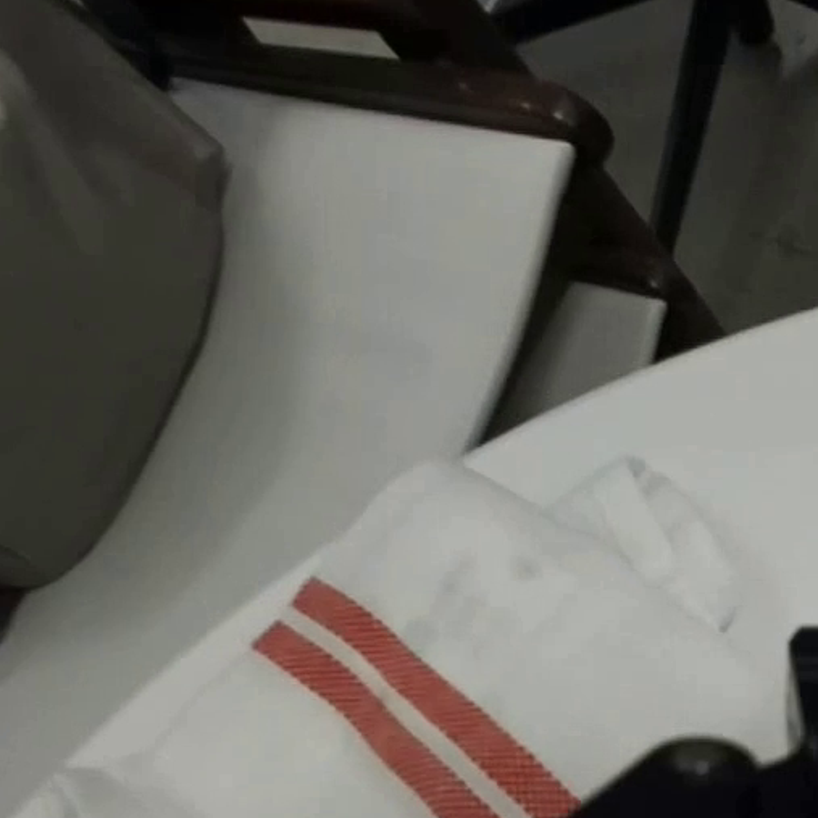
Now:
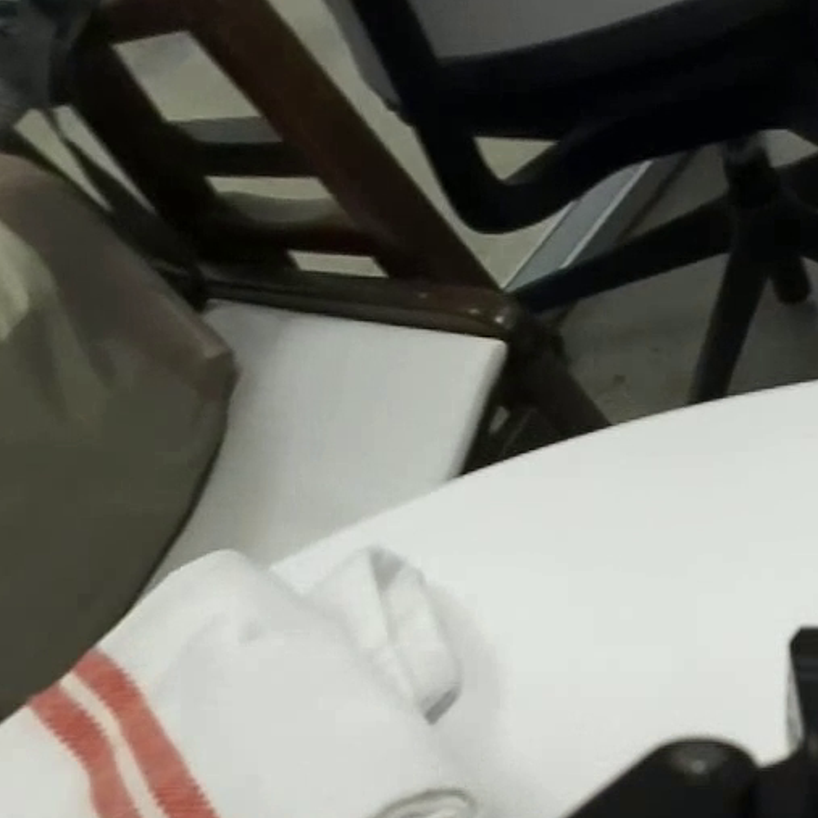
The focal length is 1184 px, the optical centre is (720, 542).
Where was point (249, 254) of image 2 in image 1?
[208, 22]
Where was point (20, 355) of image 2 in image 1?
[4, 175]
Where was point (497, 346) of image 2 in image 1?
[563, 149]
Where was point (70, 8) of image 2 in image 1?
out of view
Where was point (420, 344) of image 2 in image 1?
[460, 144]
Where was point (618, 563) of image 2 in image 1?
out of view
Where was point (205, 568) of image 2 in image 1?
[425, 488]
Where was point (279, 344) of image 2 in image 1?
[274, 137]
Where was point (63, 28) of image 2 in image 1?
out of view
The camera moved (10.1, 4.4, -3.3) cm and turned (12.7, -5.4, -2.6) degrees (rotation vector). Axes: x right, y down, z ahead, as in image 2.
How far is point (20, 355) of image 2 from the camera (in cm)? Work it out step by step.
Same point in image 1: (4, 175)
Lens distortion: small
Corrected for the turn = (4, 175) rotated by (-12.7, 5.4, 2.6) degrees = (185, 433)
Disparity in x = 185 - 20 = 165 px
Pixels from centre = 185 - 720 = -535 px
Depth = (focal length · move right - pixels from centre · move ahead) / disparity = (1184 · 10.1 - (-535) · (-3.3)) / 165 = (11958.4 - 1765.5) / 165 = 10192.9 / 165 = 61.8 cm
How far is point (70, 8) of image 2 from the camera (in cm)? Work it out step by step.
Same point in image 1: out of view, so can't triangulate
Depth ≈ 62.1 cm
